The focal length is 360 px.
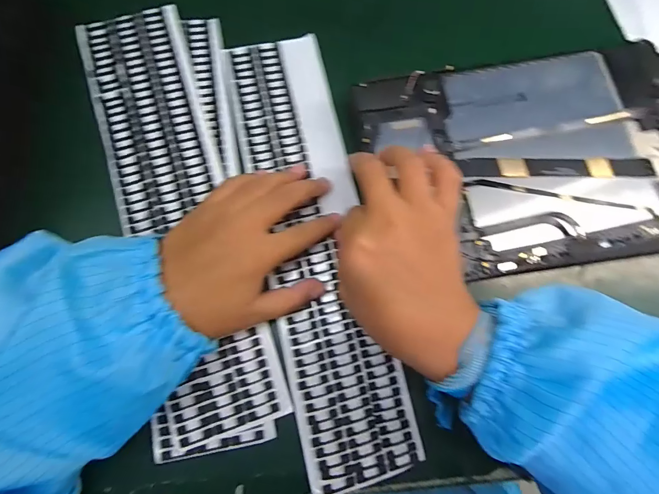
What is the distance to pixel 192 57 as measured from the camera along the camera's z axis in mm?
281

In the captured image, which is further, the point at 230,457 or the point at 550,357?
the point at 230,457

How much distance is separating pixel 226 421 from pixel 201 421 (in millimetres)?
15

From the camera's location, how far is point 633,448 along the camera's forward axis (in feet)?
0.487

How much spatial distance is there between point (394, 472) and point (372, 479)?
1.4 centimetres

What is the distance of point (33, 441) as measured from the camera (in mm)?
183

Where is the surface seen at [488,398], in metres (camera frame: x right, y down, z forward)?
(0.077, 0.072, 0.168)

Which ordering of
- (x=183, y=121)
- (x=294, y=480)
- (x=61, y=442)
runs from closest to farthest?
(x=61, y=442) → (x=294, y=480) → (x=183, y=121)

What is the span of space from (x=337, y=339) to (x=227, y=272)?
85 millimetres

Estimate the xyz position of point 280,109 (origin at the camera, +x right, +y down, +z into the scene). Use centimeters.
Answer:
(-3.7, -10.6, 27.5)

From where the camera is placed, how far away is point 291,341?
241 millimetres

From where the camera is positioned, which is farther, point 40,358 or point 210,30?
point 210,30

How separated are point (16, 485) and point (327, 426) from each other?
0.153 m

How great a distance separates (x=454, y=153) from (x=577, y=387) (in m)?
0.156

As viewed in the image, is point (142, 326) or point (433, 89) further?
point (433, 89)

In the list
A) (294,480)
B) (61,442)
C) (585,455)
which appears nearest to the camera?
(585,455)

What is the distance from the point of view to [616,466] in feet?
0.487

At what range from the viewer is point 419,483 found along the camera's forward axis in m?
0.225

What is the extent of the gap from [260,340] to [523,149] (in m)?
0.222

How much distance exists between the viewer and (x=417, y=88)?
24.6 centimetres

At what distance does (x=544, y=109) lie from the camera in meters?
0.247

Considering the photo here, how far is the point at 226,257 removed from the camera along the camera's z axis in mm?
208

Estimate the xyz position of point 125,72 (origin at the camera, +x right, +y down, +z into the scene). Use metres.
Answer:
(-0.150, -0.130, 0.276)
